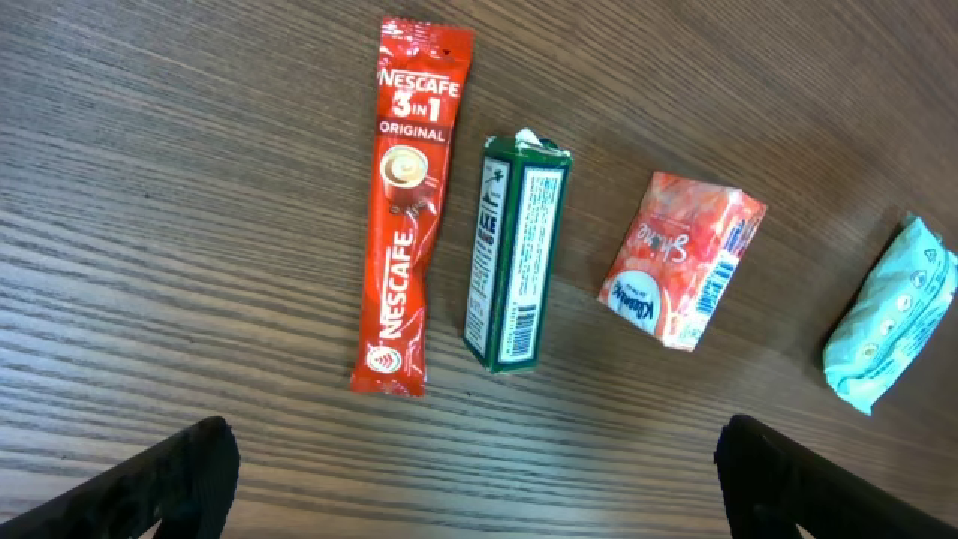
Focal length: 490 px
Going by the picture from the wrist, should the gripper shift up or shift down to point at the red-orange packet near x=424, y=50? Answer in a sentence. In the camera picture, the vertical way to aim at the red-orange packet near x=424, y=50 is up.
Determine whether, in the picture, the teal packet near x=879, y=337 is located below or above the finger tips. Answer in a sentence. The teal packet near x=879, y=337 appears above the finger tips in the picture.
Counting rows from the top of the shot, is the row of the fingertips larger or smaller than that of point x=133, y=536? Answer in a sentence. The row number is smaller for the fingertips.
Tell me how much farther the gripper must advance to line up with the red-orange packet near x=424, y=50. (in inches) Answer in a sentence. To be level with the red-orange packet near x=424, y=50, the gripper must still advance 5in.
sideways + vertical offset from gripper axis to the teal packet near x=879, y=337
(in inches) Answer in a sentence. The in-plane displacement from the gripper axis to the teal packet near x=879, y=337 amounts to 11in right and 4in down.
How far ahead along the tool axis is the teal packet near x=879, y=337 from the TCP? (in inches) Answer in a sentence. Along the tool axis, the teal packet near x=879, y=337 sits beyond the tool tip by 8in.
